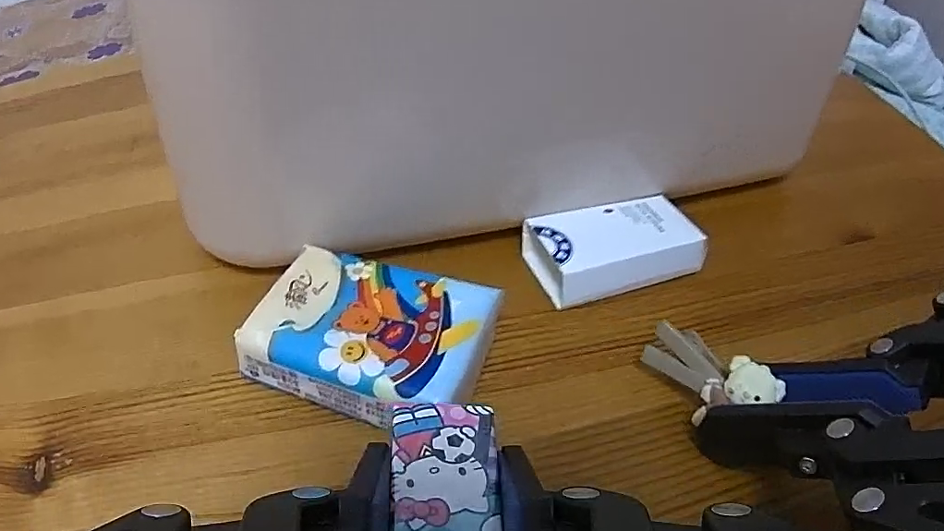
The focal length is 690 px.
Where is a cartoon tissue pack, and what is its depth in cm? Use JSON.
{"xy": [357, 336], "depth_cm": 18.2}
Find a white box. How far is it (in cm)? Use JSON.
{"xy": [594, 253], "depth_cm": 22.5}
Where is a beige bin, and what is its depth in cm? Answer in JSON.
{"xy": [389, 44], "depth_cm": 17.3}
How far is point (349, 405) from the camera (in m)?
0.182
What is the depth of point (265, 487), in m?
0.173
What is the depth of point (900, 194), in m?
0.297
